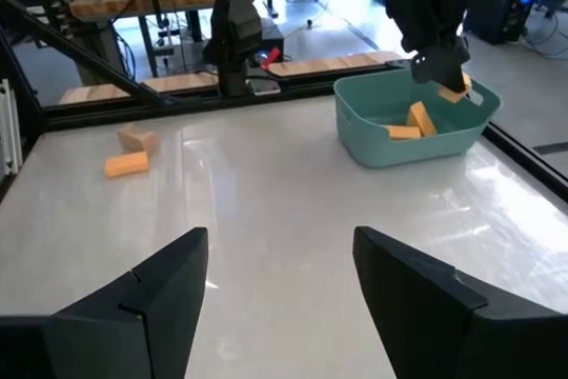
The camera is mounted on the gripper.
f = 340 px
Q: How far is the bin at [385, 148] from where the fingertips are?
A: About 37.7 centimeters.
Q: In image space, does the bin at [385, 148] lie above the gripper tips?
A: Yes.
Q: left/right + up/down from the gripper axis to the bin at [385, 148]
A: Right 15.8 centimeters; down 5.5 centimeters.
